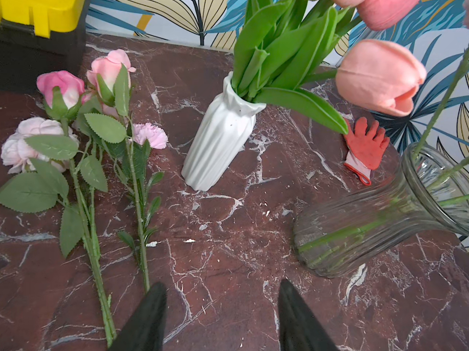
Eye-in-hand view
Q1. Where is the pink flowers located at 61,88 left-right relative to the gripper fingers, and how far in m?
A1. 0.194 left

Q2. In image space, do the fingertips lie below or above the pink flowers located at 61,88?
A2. below

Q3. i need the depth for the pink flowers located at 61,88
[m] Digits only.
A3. 0.299

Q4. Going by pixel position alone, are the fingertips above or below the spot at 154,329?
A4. above

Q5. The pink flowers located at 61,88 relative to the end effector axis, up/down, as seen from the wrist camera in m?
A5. 0.016 up

